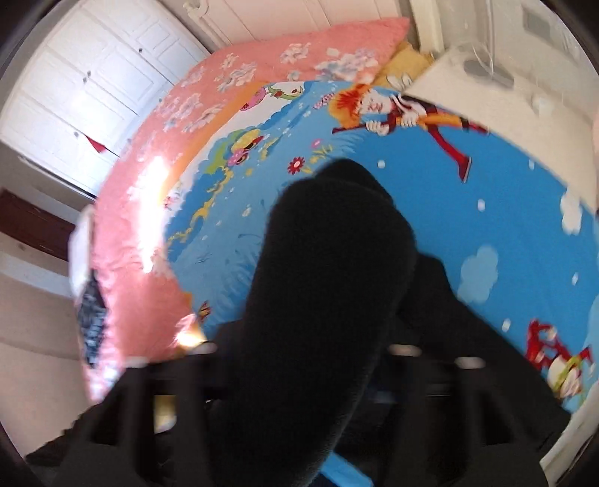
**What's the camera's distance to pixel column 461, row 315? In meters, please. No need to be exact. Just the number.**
0.20

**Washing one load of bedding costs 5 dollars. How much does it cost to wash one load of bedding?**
Washing one load of bedding costs 5 dollars.

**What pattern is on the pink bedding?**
Pale flowers

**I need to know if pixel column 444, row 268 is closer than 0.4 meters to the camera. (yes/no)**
Yes

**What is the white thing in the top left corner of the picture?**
It is a white cabinet with panelled doors.

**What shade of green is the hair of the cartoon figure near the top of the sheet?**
It's orange, not green.

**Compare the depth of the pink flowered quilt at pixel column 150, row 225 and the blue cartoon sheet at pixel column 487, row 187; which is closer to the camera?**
blue cartoon sheet

